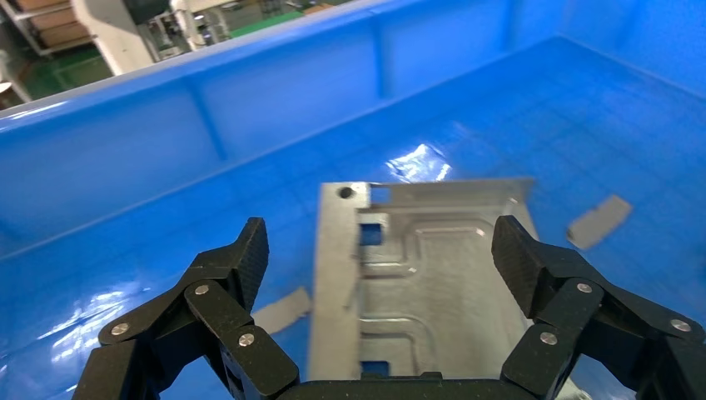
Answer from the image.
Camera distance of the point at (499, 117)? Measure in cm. 30.7 centimeters
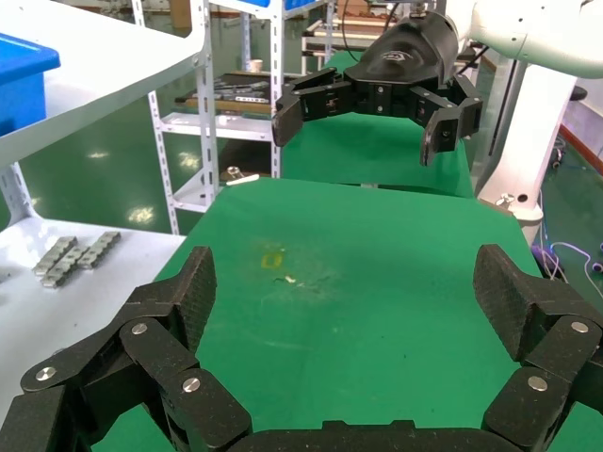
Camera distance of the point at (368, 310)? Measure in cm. 55.0 centimeters
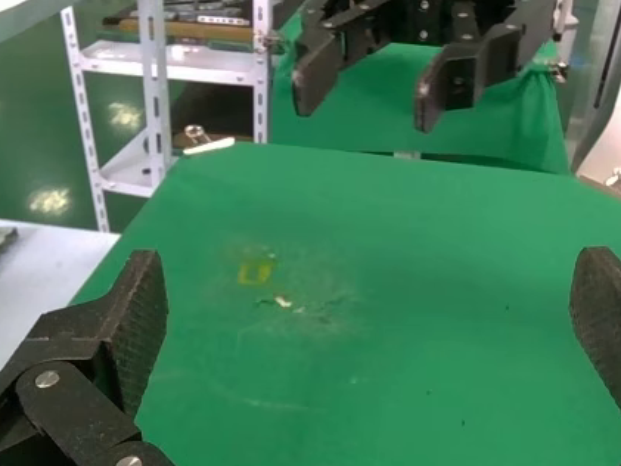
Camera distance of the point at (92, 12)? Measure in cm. 324.4 centimeters
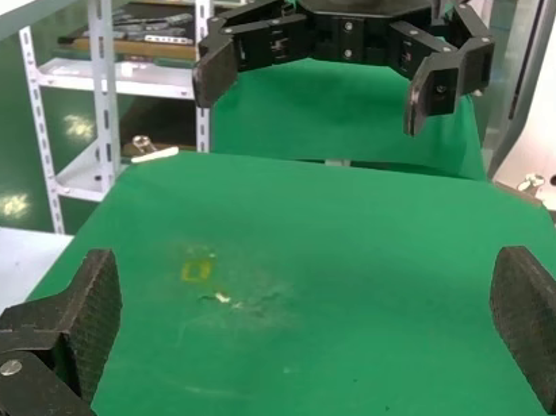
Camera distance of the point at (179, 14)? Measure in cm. 156.3 centimeters
